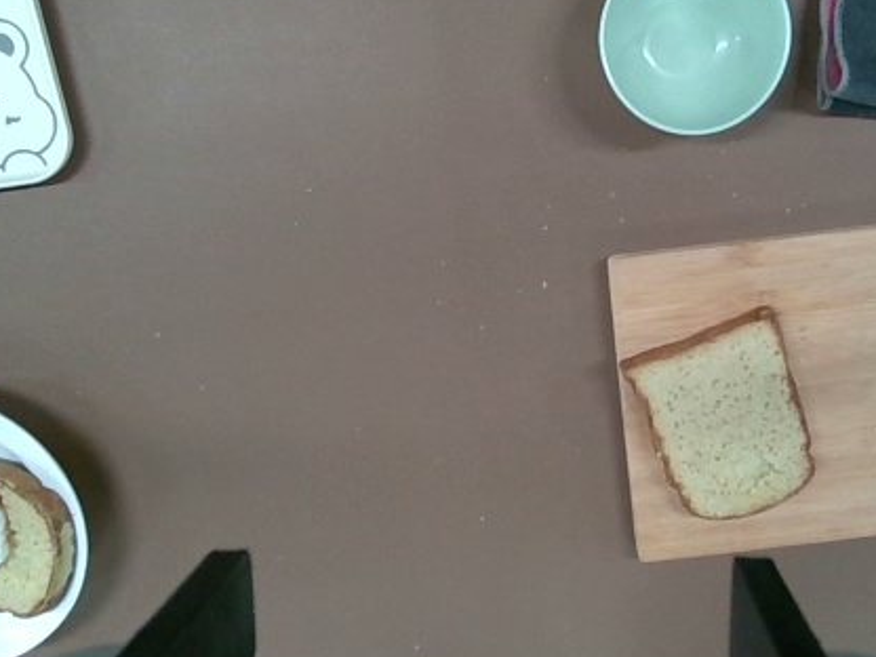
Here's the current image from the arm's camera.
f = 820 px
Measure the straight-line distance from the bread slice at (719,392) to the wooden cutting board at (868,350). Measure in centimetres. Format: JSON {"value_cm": 11.8}
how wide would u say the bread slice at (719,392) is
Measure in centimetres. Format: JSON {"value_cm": 10.8}
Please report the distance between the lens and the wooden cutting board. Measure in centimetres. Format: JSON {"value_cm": 59.0}
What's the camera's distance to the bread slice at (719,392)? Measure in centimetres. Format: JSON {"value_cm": 57.1}
